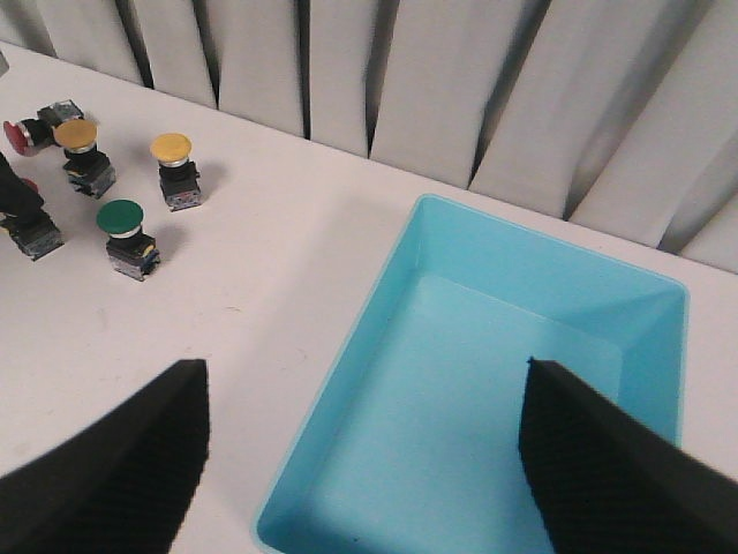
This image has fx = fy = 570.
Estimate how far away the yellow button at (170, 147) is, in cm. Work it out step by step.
Physical size: about 3.8 cm
Endpoints: (150, 147), (190, 147)
Size in the image = 190 - 150 = 40 px
Depth = focal length * physical size / size in the image = 570 * 3.8 / 40 = 54.1 cm
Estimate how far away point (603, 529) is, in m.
0.08
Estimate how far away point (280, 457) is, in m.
0.46
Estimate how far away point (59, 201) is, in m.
0.60
